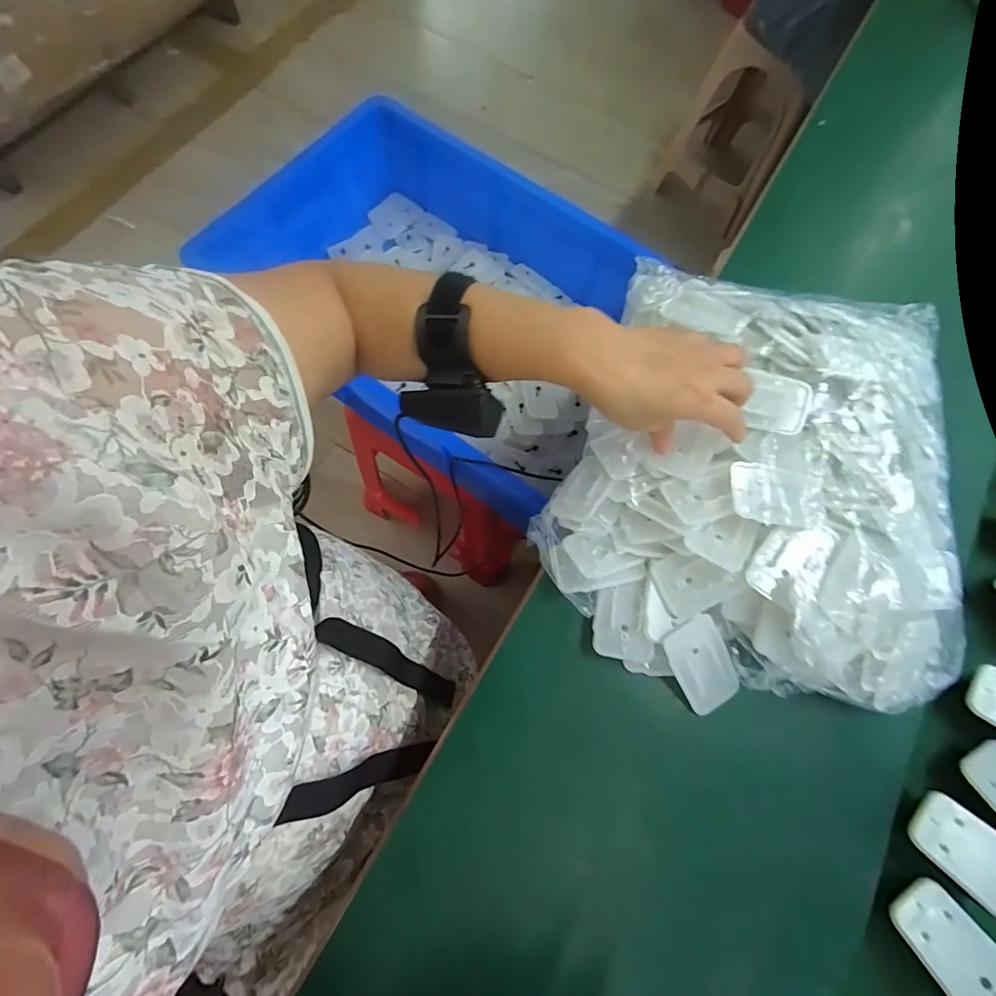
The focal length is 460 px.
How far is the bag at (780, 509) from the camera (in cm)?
35.9
